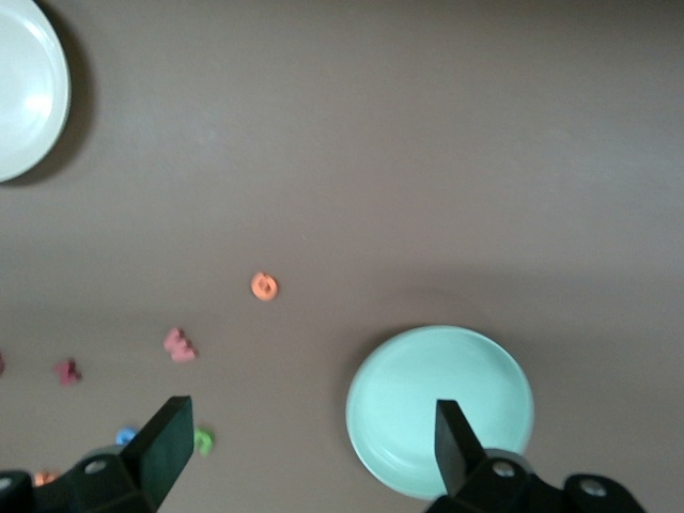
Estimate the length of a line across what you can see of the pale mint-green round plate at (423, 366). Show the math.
Real size ≈ 19.6 cm
Edge pixels: (354, 449), (516, 364)
Apparent size = √((516 − 354)² + (449 − 364)²) = 183 px
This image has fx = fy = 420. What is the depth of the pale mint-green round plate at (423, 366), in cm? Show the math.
Depth = focal length × real size / apparent size = 420 × 19.6 / 183 = 45.0 cm
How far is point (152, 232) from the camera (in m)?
0.438
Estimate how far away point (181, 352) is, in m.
0.451
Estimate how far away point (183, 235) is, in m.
0.438
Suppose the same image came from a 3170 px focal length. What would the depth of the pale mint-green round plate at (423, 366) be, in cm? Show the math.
Depth = focal length × real size / apparent size = 3170 × 19.6 / 183 = 339.5 cm
